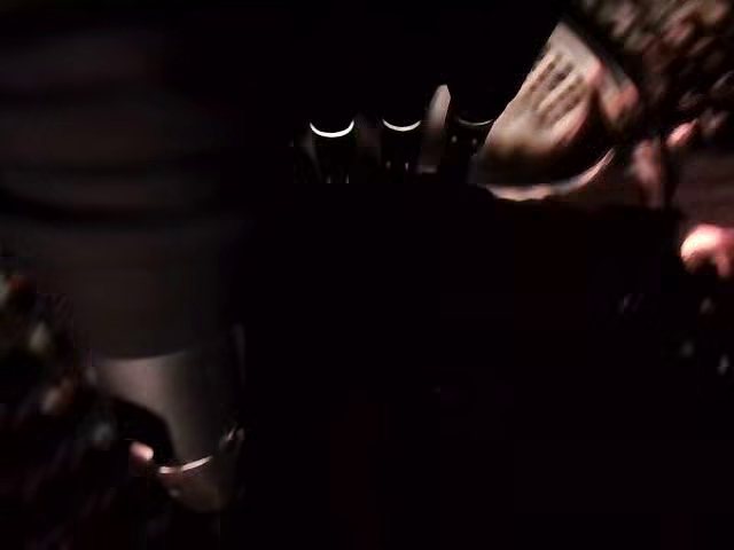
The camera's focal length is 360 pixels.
The depth at the spot at pixel <204, 400> is 0.074 meters.
Of the two, the spot at pixel <44, 45> and the spot at pixel <168, 297>, the one nearest the camera is the spot at pixel <44, 45>.
From the look of it, the spot at pixel <141, 162> is 0.046 meters from the camera.
Relative to the camera, the spot at pixel <147, 140> sits at a depth of 0.045 meters.
The difference in camera distance, the spot at pixel <91, 348> minus the spot at pixel <126, 44>, is 0.025 meters.
